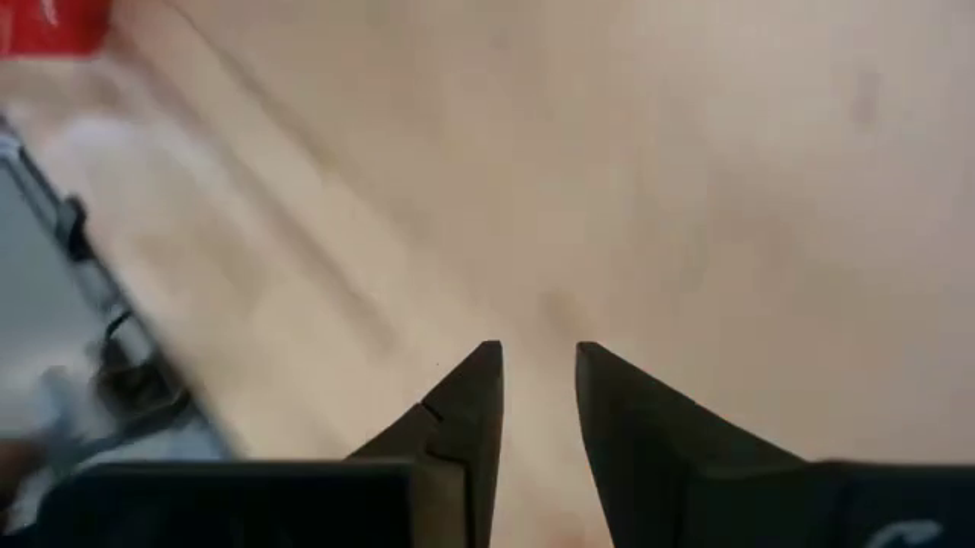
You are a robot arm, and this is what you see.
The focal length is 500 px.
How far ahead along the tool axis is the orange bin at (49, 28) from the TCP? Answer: Approximately 29.3 centimetres.
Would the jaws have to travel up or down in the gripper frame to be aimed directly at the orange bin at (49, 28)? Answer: You'd move up.
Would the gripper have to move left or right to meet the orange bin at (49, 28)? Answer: Hmm, left.
